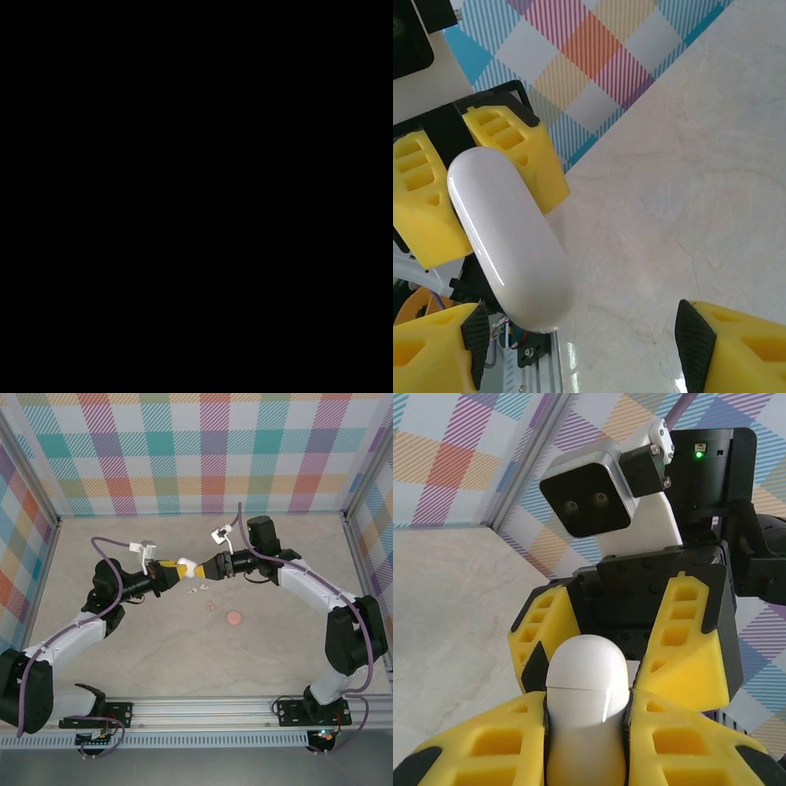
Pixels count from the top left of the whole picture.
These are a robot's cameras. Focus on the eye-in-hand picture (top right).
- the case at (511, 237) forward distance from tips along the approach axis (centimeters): 0.8
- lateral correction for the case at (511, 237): left
